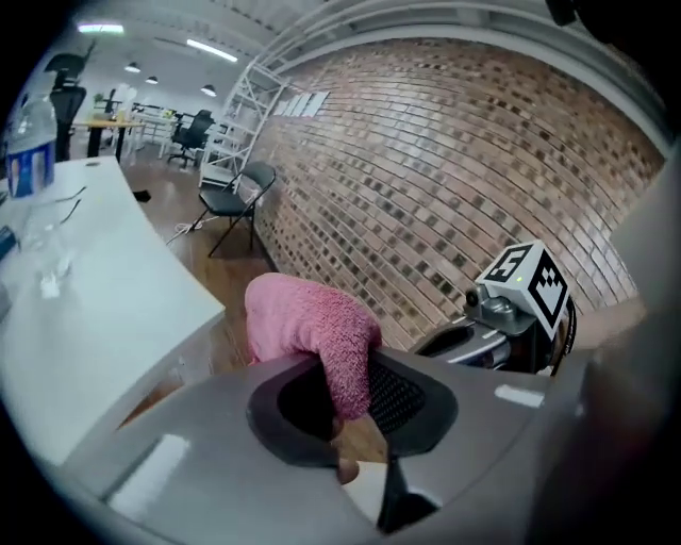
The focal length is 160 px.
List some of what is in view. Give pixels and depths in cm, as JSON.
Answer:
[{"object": "pink cloth", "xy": [310, 325], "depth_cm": 8.7}]

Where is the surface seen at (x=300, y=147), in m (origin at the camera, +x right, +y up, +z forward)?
(-0.386, 1.082, 1.231)

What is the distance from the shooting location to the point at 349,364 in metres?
0.075

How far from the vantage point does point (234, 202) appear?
3.883 feet

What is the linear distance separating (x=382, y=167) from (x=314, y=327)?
932 millimetres

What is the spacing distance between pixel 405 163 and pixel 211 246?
1605 mm

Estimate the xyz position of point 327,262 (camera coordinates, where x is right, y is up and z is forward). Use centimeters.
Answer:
(-10.2, 3.4, 100.5)

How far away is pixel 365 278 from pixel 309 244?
496 millimetres

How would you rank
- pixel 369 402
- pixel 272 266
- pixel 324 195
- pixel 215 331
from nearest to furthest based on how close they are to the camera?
pixel 369 402 < pixel 215 331 < pixel 324 195 < pixel 272 266

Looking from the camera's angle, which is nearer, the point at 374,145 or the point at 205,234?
the point at 374,145

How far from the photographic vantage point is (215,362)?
2.087ft

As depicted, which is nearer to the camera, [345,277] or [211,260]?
[345,277]

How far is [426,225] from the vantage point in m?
0.661

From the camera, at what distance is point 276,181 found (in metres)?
1.438

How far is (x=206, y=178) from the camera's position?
1764mm

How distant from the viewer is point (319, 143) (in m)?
1.083

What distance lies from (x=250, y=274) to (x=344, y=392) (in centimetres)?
142.2

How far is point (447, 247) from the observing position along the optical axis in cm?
60.8
